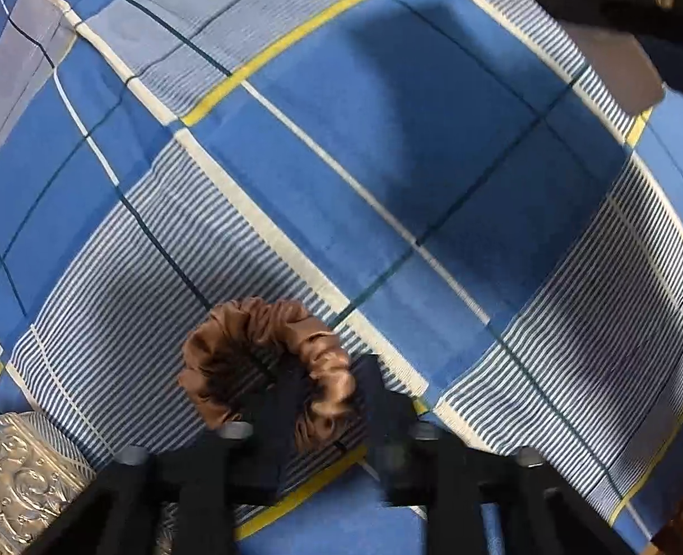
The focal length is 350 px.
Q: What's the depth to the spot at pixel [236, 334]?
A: 11.8 cm
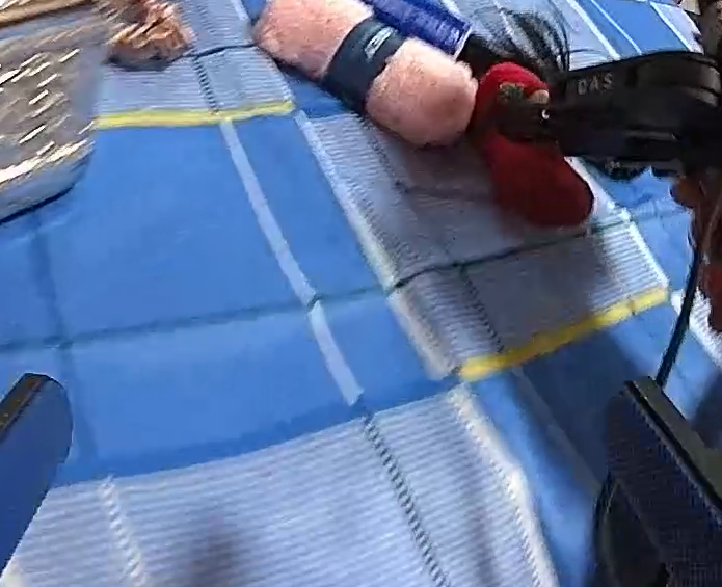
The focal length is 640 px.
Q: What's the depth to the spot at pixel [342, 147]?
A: 31.1 cm
